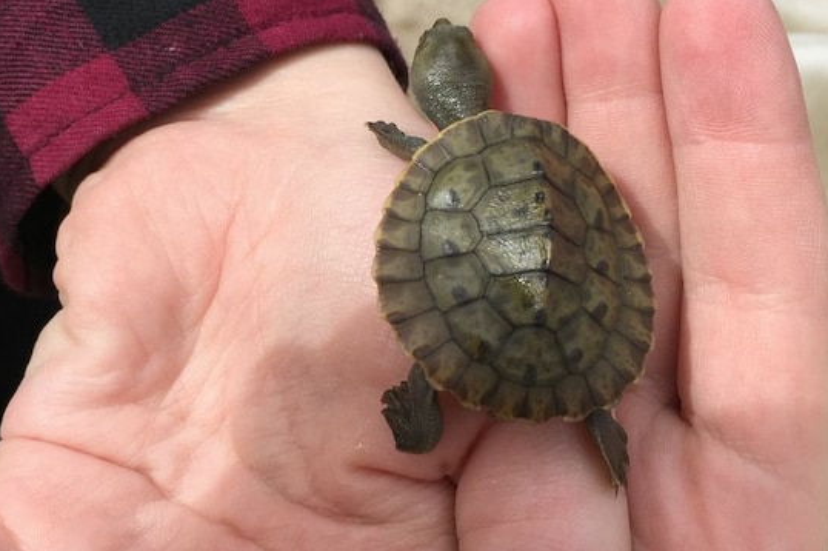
the turtle shell @ [516, 271] z distance from camera: 220 mm.
point [417, 256] depth value: 221 mm.
depth of point [488, 240]: 225 mm.
point [270, 505] z-depth: 210 mm.
est. distance the turtle shell @ [516, 271] to point [270, 505]: 53 mm.
point [265, 467] z-depth: 213 mm.
